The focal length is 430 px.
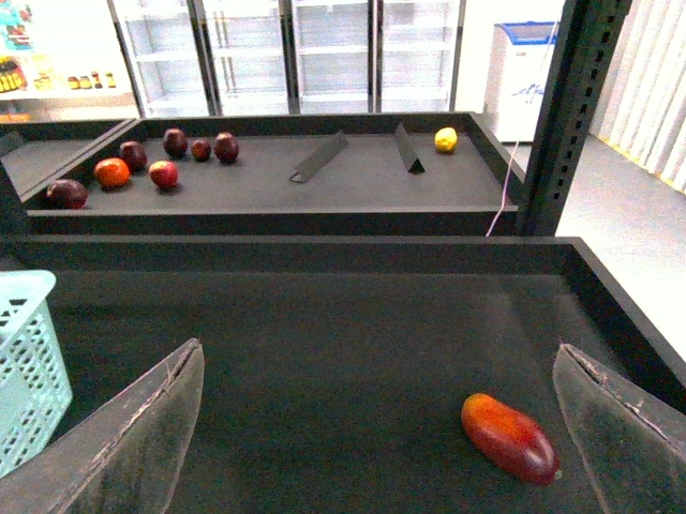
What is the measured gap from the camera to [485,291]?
2.533ft

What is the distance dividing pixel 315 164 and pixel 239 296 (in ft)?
1.951

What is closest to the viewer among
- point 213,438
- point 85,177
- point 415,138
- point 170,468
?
point 170,468

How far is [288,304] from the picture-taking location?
746 mm

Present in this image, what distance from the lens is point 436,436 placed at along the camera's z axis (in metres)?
0.519

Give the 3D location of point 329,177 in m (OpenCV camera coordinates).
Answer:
(-0.038, -0.238, 1.194)

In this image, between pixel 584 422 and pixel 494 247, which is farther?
pixel 494 247

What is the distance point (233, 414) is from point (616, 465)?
0.540 metres

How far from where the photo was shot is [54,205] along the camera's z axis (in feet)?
3.348

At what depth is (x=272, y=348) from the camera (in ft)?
2.163

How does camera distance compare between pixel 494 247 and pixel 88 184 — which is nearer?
pixel 494 247

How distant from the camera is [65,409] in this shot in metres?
0.550

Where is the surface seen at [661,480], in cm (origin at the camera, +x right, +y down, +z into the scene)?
(5.3, 3.6, 7.1)

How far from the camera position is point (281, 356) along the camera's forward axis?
64.6cm

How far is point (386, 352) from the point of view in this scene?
645 mm

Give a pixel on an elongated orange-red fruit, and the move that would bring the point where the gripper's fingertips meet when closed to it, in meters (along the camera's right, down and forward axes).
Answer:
(510, 439), offset (0.177, 0.174, 0.368)

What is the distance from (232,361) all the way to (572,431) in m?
0.596

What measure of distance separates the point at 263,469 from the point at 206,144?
107.9cm
